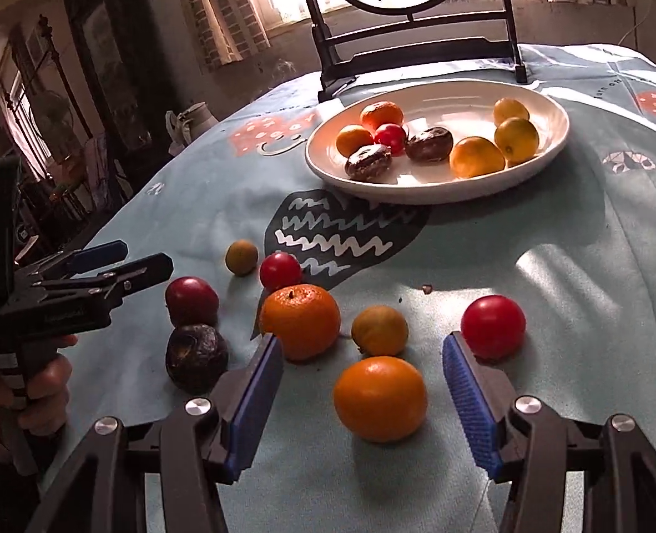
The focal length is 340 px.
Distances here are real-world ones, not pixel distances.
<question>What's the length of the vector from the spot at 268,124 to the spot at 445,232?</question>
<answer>16.0 inches</answer>
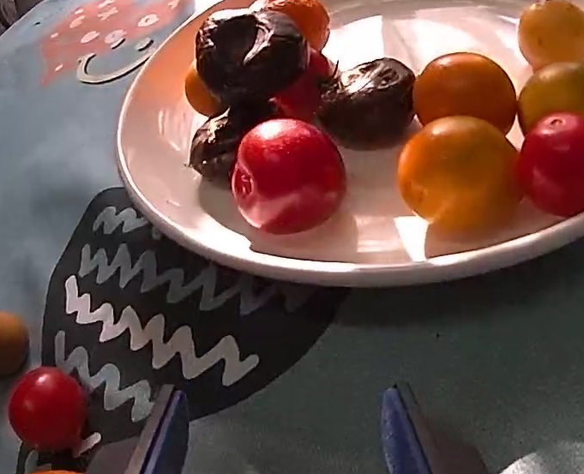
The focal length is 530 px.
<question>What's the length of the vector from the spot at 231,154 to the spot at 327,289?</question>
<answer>2.6 inches</answer>
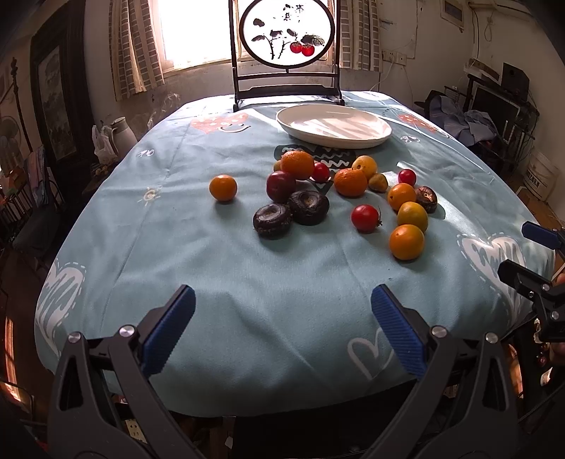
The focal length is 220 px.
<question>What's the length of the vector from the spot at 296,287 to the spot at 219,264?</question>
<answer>3.1 inches</answer>
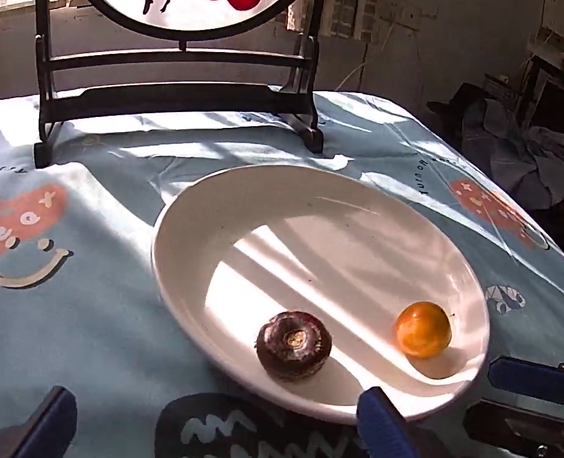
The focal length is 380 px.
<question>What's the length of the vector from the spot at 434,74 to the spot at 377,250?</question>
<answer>48.9 inches</answer>
